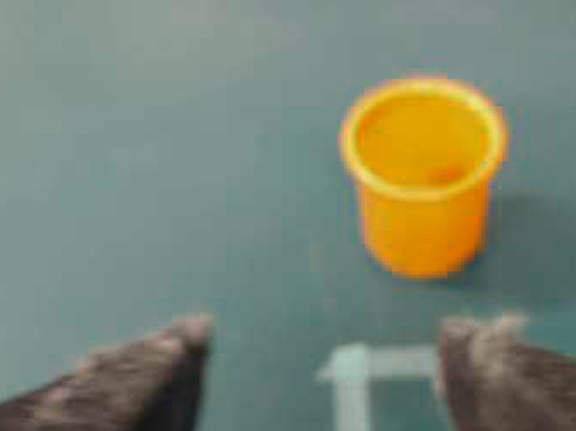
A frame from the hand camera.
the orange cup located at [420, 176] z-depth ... 45 cm.
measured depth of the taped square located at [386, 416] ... 40 cm.
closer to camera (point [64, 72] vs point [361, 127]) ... Point [361, 127].
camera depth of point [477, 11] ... 53 cm.
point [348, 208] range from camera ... 46 cm.
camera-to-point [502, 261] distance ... 44 cm.
